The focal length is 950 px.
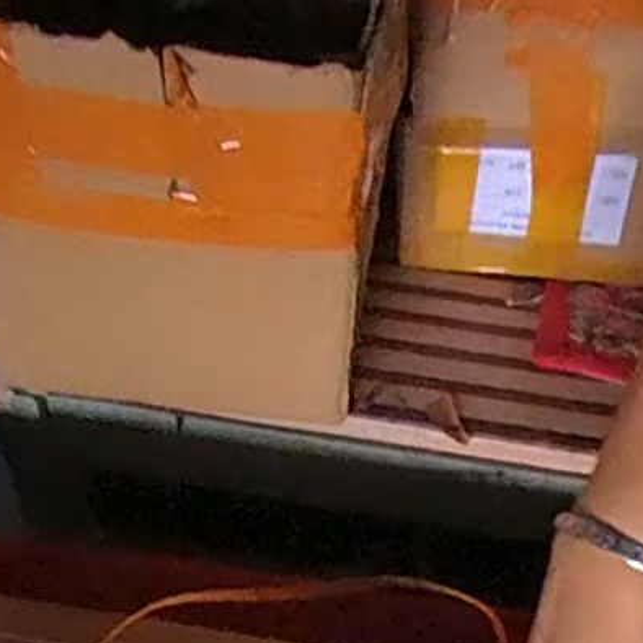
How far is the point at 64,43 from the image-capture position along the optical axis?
21.86 inches

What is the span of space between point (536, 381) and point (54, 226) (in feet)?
1.334

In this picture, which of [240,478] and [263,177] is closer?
[263,177]

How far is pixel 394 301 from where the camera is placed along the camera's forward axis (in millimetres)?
872

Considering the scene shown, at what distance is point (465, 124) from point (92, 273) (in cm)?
33.9

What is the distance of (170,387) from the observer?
0.765 meters

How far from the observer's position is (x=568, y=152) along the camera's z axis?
0.805 meters

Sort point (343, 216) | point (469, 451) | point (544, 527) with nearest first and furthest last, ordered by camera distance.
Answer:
point (343, 216) < point (469, 451) < point (544, 527)

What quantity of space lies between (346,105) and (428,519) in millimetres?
423

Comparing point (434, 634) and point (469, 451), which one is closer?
point (434, 634)

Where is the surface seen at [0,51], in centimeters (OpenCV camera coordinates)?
(-18.4, -15.5, 55.7)

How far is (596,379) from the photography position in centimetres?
79.4

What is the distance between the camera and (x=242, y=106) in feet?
1.834

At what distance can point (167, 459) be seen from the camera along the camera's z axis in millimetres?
842

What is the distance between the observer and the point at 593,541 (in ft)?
1.335

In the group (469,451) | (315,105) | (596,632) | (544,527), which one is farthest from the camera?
(544,527)

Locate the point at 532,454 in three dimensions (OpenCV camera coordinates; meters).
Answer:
(0.166, 0.105, 0.739)

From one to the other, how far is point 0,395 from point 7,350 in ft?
0.249

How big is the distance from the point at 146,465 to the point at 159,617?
0.812 feet

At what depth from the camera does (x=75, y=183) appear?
60.8 cm

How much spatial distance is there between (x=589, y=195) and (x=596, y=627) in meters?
0.515

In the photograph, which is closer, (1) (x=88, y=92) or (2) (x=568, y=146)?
(1) (x=88, y=92)

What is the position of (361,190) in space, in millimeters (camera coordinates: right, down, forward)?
(26, -83, 608)
